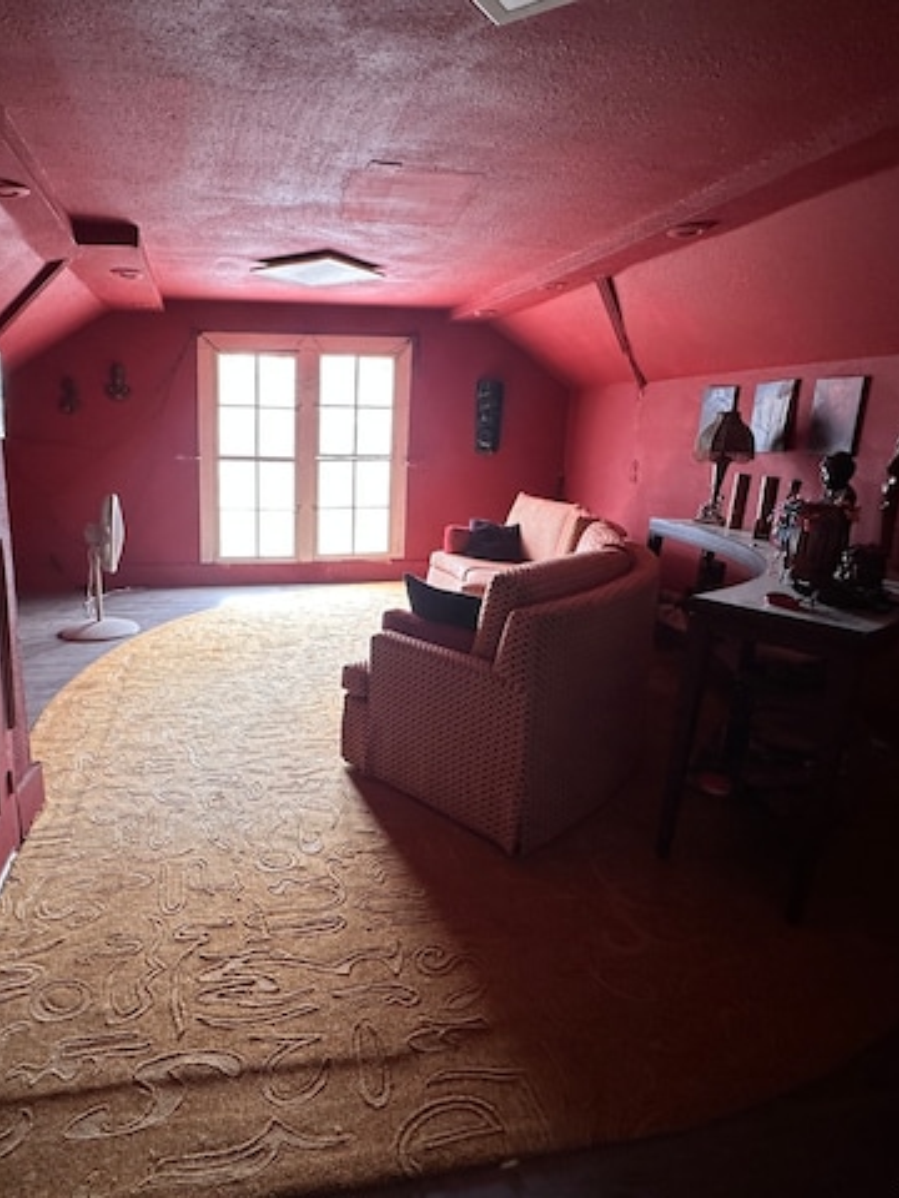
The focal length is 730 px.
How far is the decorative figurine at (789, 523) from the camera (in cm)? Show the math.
Opposite edges: (796, 479), (782, 557)
True span ~ 30.7 cm
Span in pixels = sqrt((796 - 782)**2 + (557 - 479)**2) = 79 px
Distance from the camera = focal length * true span / span in pixels = 730 * 30.7 / 79 = 283.7 cm
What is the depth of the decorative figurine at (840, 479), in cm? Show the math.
Opposite edges: (838, 450), (840, 506)
True span ~ 19.8 cm
Span in pixels = sqrt((840 - 838)**2 + (506 - 450)**2) = 56 px
Distance from the camera = focal length * true span / span in pixels = 730 * 19.8 / 56 = 258.1 cm
